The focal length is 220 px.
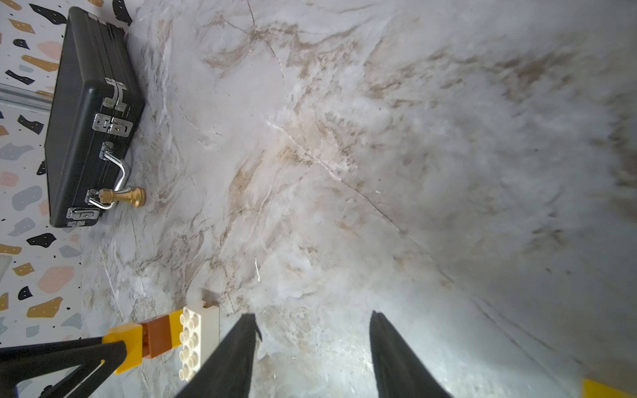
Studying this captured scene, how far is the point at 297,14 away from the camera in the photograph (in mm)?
173

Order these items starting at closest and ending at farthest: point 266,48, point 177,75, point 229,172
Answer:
1. point 266,48
2. point 229,172
3. point 177,75

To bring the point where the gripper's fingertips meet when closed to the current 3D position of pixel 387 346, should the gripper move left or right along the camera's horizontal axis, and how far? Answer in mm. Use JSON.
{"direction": "right", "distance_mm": 24}

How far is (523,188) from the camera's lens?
9.7cm

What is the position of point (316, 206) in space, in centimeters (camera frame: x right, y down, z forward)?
(0.2, 0.5, 15.8)

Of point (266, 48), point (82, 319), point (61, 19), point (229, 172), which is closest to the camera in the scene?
point (266, 48)

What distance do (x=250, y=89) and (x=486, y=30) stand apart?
170 millimetres

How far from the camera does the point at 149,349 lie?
218mm

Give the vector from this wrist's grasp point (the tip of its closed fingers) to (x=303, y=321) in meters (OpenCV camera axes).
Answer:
(-0.008, 0.033, 0.066)

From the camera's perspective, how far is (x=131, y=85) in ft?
1.074

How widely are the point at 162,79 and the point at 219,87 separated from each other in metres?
0.142

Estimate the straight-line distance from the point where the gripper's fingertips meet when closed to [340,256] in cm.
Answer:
5.6

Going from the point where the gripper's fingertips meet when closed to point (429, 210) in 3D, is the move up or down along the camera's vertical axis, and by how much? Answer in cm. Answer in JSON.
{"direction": "up", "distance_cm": 4.5}

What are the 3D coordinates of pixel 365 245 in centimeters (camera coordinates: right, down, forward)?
(3.2, 2.8, 13.7)

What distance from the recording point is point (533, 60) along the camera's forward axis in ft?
0.318

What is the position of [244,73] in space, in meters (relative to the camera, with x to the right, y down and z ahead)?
(-0.065, -0.108, 0.208)

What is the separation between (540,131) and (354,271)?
0.109m

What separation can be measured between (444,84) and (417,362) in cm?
11.8

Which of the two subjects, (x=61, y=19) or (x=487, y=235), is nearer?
(x=487, y=235)

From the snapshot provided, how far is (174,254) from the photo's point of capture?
27.3 cm

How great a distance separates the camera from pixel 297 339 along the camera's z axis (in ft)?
0.538

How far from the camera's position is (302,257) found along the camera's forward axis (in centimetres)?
16.4

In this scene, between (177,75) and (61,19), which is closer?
(177,75)

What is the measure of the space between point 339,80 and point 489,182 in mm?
104

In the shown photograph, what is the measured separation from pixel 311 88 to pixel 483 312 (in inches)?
6.31

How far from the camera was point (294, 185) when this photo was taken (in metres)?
0.170
